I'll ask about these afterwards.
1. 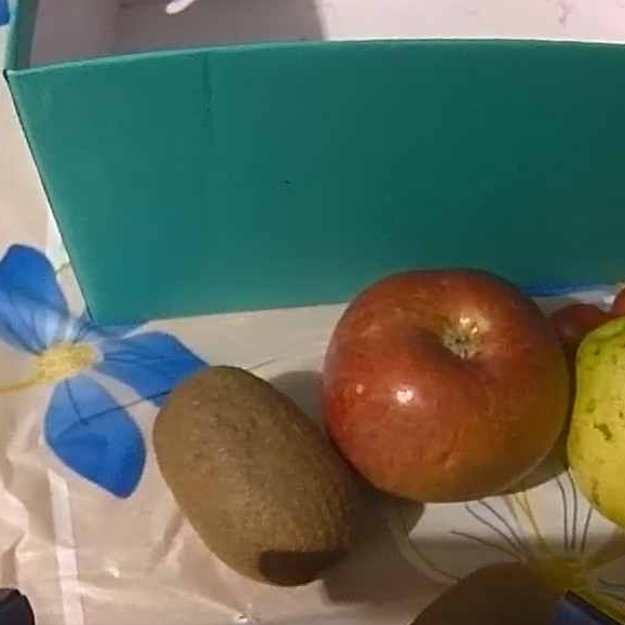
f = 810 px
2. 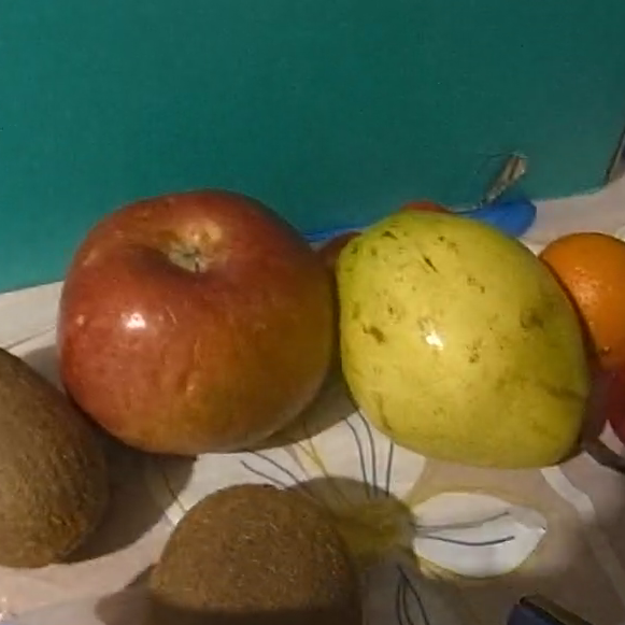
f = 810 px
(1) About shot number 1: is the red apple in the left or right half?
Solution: Right
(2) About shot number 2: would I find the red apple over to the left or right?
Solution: Left
